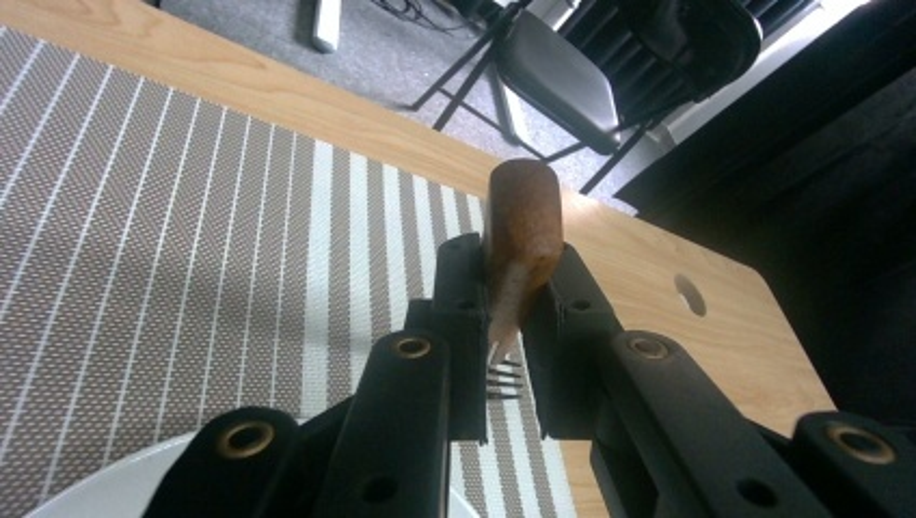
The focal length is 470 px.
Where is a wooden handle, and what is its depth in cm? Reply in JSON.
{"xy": [523, 234], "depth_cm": 8.0}
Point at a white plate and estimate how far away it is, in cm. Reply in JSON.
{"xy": [113, 493], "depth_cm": 13.4}
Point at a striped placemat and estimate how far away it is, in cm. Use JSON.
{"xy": [217, 247], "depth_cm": 21.0}
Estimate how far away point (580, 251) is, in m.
0.398
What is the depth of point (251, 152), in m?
0.248
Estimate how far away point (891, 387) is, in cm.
113.7
